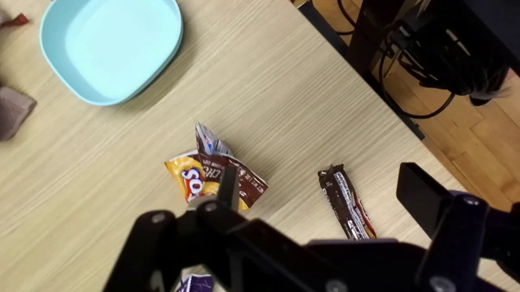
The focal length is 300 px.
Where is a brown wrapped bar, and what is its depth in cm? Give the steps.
Position in the image: (345, 202)
Edges: (333, 210), (358, 198)
Apparent size = sqrt((358 - 333)**2 + (210 - 198)**2) = 28 px
Actual size ~ 3.3 cm
Distance = focal length * actual size / apparent size = 300 * 3.3 / 28 = 35.4 cm
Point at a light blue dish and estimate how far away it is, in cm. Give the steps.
Position in the image: (115, 44)
Edges: (42, 53), (176, 53)
Apparent size = 176 - 42 = 134 px
Actual size ~ 18.9 cm
Distance = focal length * actual size / apparent size = 300 * 18.9 / 134 = 42.3 cm
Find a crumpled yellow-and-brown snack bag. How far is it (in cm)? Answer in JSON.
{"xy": [212, 170], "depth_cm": 34.1}
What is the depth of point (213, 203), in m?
0.118
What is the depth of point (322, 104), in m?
0.378
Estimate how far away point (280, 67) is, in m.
0.390
